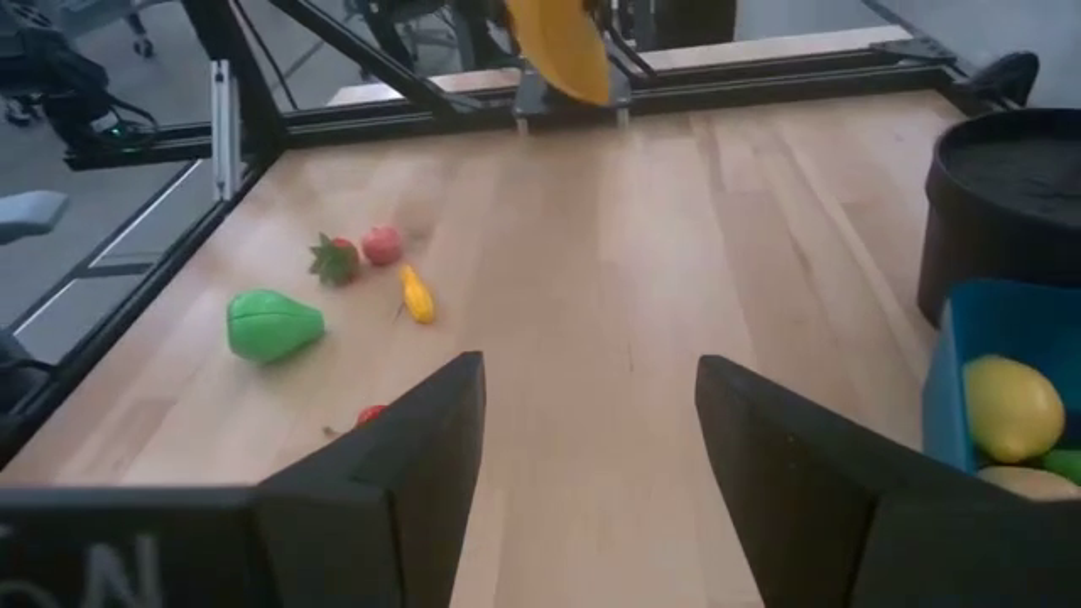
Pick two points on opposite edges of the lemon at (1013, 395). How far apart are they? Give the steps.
True size: about 4.5 cm
Opposite edges: (1010, 359), (1021, 460)
Apparent size = sqrt((1021 - 1010)^2 + (460 - 359)^2) = 102 px
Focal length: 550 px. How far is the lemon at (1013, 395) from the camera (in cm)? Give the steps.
Distance from the camera = focal length * true size / apparent size = 550 * 4.5 / 102 = 24.3 cm
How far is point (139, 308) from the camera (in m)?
0.461
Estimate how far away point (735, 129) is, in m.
0.545
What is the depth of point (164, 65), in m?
3.771
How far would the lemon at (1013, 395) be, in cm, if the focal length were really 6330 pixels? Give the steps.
Distance from the camera = focal length * true size / apparent size = 6330 * 4.5 / 102 = 279.3 cm
